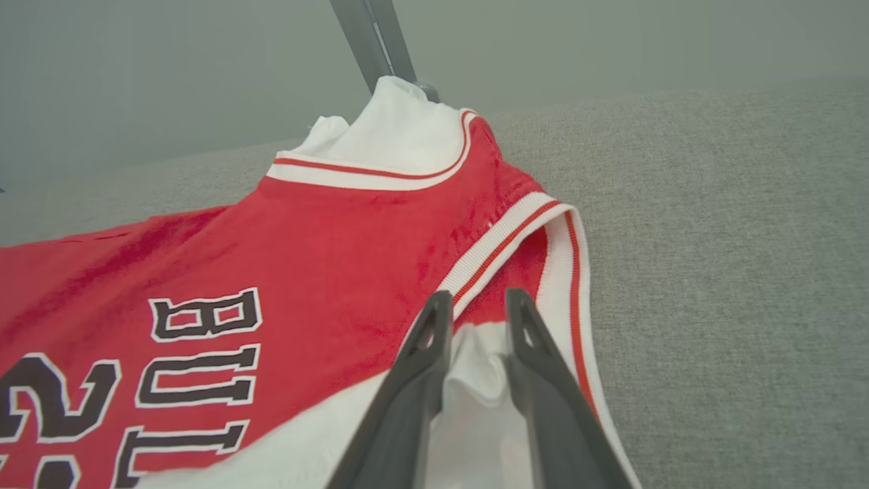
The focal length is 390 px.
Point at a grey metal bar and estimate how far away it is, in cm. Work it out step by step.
Pixel: (371, 28)
Edge pixels: (355, 57), (402, 35)
Apparent size = √((402 − 355)² + (57 − 35)²) = 52 px
Physical size ≈ 7.2 cm
Depth = focal length × physical size / apparent size = 390 × 7.2 / 52 = 54.0 cm
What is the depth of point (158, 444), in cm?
15.4
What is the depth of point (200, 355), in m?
0.178
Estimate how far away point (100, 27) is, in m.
0.513
